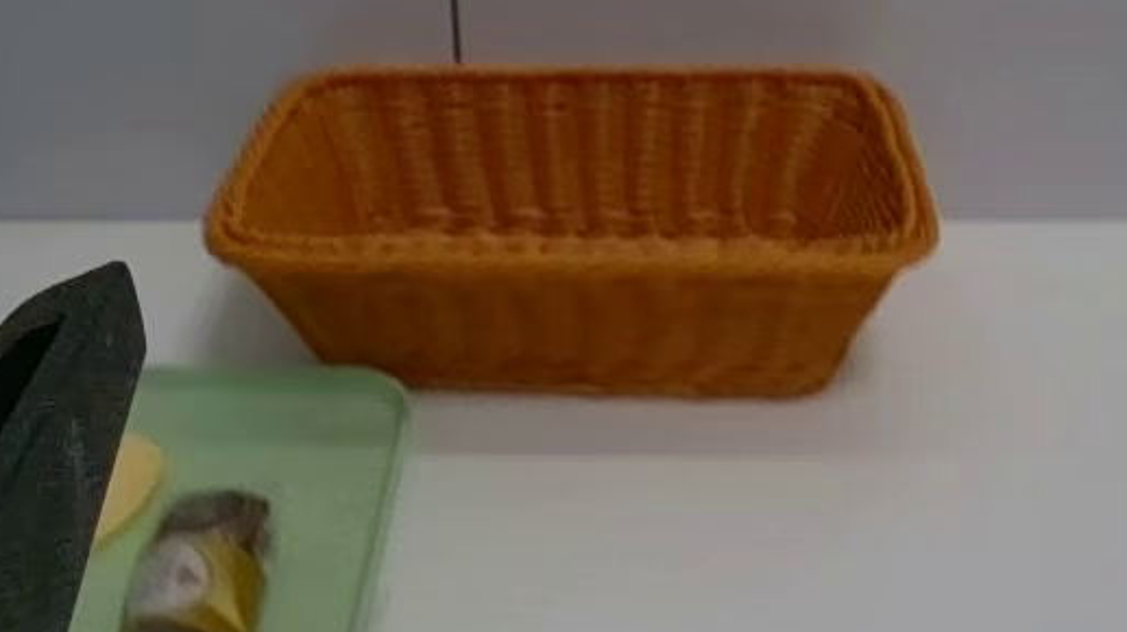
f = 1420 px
Taking its longest dimension, the orange basket measures about 0.28 m.
